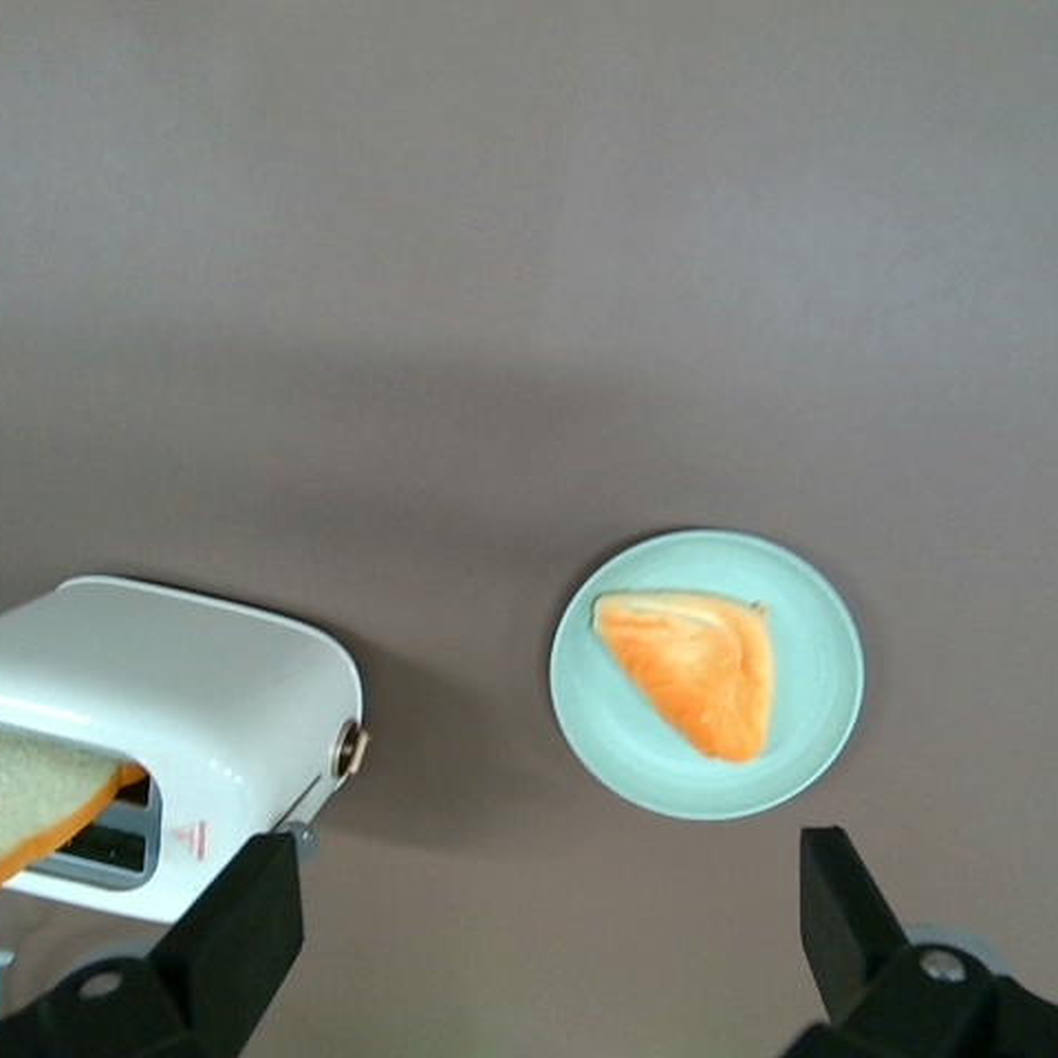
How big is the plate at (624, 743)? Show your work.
True size ≈ 20.2 cm
Edges: (549, 674), (862, 674)
Size in pixels = 862 − 549 = 313 px
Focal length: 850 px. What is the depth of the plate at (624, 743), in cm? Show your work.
Depth = focal length × true size / size in pixels = 850 × 20.2 / 313 = 54.9 cm
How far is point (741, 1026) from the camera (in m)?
0.64
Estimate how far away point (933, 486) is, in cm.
52.7
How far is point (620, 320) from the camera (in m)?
0.52
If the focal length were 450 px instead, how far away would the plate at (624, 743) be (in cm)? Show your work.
Depth = focal length × true size / size in pixels = 450 × 20.2 / 313 = 29.0 cm
